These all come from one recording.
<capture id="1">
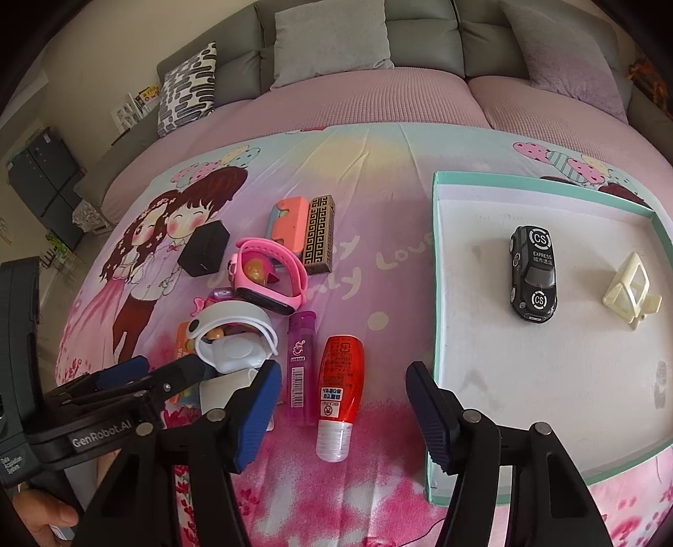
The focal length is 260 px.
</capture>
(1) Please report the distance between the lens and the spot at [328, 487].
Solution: Roughly 12.3 centimetres from the viewpoint.
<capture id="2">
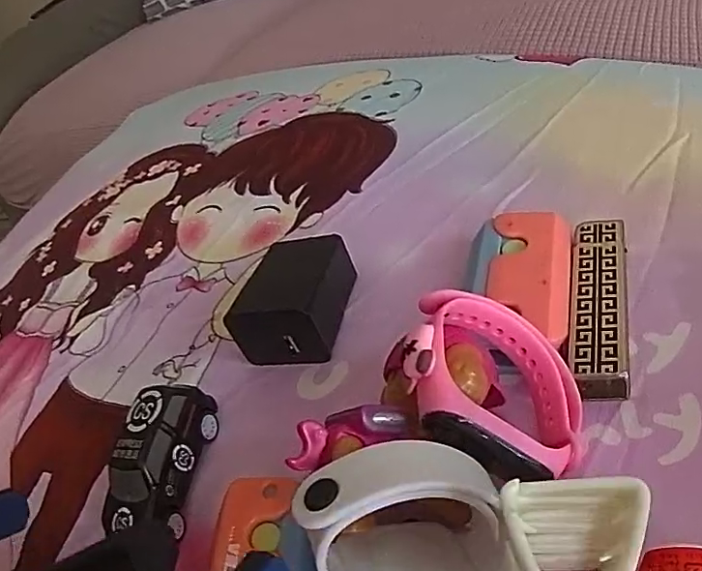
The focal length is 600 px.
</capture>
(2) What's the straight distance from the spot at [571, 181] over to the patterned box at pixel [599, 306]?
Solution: 9.6 centimetres or so.
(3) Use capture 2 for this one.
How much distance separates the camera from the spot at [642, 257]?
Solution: 22.4 centimetres.
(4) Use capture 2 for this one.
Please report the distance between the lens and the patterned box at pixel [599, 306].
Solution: About 19.8 centimetres from the camera.
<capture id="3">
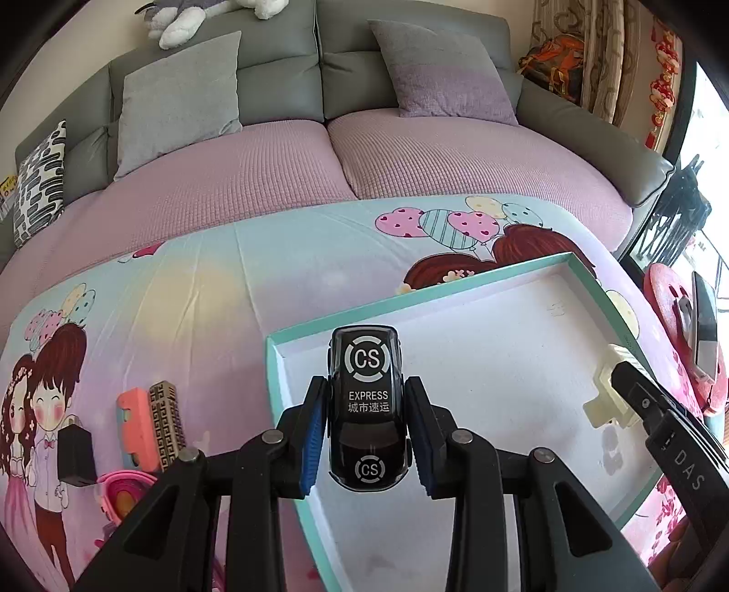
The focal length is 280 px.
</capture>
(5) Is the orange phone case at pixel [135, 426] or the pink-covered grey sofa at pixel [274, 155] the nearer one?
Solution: It's the orange phone case.
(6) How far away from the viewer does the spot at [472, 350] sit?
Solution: I'd say 19.6 centimetres.
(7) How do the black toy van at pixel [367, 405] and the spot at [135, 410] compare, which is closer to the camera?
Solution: The black toy van at pixel [367, 405] is nearer the lens.
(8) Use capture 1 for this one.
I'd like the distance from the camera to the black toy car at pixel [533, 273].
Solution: Close to 13.1 centimetres.
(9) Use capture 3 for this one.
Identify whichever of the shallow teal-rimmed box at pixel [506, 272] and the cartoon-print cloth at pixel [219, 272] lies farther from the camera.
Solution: My answer is the cartoon-print cloth.
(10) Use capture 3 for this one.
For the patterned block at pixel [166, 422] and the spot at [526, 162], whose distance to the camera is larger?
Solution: Farther: the spot at [526, 162]
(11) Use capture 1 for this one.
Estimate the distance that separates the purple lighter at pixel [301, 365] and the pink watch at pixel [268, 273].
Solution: Around 7.7 centimetres.
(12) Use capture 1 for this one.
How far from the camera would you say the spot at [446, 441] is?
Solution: 6.7 centimetres from the camera.
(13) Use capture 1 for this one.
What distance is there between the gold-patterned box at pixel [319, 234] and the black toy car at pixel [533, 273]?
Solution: Straight line: 16.5 centimetres.
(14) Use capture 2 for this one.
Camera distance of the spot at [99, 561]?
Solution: Roughly 13.6 centimetres.
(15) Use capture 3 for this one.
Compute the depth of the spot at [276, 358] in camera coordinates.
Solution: Estimated at 17.5 centimetres.
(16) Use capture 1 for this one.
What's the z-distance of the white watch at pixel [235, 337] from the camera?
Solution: The camera is 16.4 centimetres from the white watch at pixel [235, 337].
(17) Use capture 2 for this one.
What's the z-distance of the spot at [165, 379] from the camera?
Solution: Roughly 27.1 centimetres from the viewpoint.
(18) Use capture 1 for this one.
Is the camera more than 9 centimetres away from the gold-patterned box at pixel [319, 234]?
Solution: Yes
